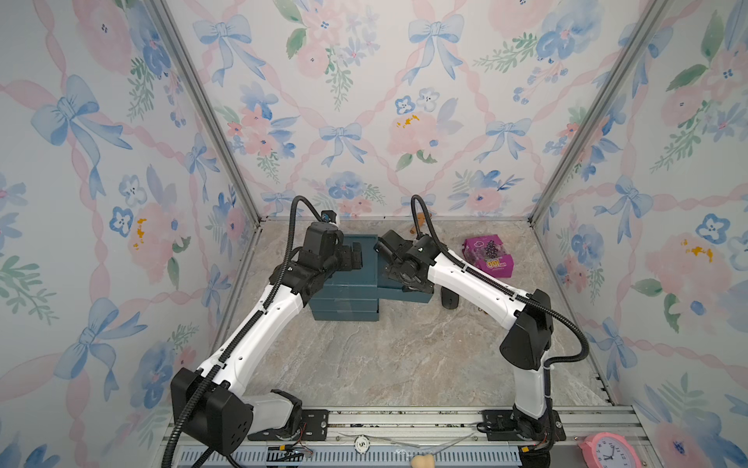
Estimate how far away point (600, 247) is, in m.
0.903
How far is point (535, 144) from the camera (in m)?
1.014
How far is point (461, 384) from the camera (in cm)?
82.8
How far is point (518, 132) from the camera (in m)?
0.980
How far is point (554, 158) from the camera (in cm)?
105.6
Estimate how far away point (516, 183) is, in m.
1.143
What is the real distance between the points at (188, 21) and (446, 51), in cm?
67.6
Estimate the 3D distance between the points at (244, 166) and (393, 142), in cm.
55.4
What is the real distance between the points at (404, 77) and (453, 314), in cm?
75.1
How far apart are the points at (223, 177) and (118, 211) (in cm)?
51.1
